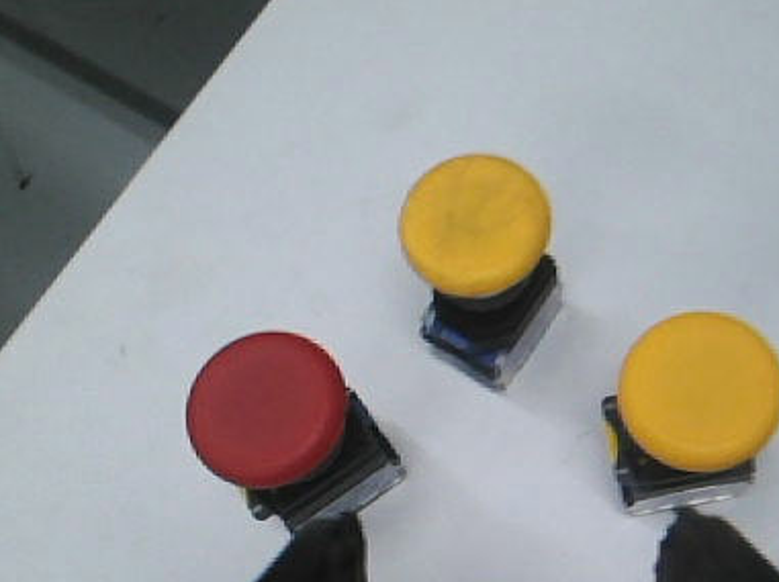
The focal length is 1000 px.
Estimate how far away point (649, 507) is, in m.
0.286
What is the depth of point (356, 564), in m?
0.123
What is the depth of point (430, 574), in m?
0.297
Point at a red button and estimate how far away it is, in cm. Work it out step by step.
Pixel: (268, 401)
Edges: (187, 410), (346, 410)
Size in the image = 346 − 187 = 159 px
Actual size ≈ 3.8 cm
Distance = focal length × actual size / size in the image = 1000 × 3.8 / 159 = 23.9 cm
